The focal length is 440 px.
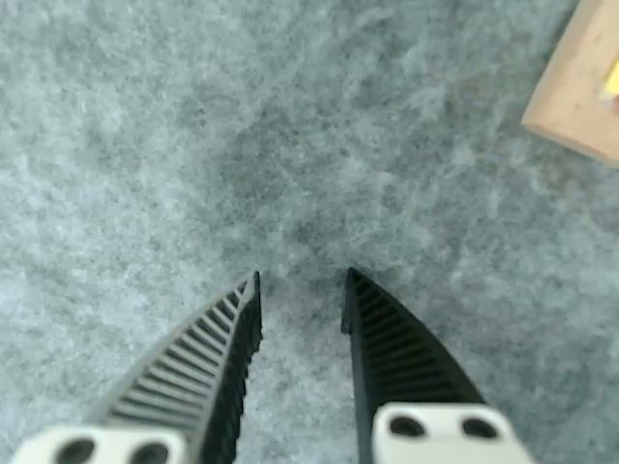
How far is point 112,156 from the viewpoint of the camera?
113mm

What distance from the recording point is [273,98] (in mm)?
108

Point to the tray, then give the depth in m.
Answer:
(575, 97), 0.098 m

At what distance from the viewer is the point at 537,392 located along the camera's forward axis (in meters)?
0.132

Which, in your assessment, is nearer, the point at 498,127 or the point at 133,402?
the point at 133,402

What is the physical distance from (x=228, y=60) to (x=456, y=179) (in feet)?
0.212

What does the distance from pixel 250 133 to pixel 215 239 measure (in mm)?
30

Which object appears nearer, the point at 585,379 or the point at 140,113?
the point at 140,113

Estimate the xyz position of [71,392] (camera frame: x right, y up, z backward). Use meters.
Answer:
(-0.072, -0.049, -0.134)

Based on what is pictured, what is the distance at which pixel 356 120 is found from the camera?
109 mm

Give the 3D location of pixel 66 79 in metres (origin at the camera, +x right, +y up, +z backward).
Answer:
(-0.059, 0.038, -0.108)

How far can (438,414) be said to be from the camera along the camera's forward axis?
6.7cm

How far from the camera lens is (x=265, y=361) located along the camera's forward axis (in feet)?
0.426

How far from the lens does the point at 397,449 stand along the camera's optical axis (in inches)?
2.44

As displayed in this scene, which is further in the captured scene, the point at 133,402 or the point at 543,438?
the point at 543,438

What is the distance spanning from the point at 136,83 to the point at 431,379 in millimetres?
94

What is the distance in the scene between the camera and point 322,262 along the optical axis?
0.121 meters

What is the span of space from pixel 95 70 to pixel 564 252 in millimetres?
130
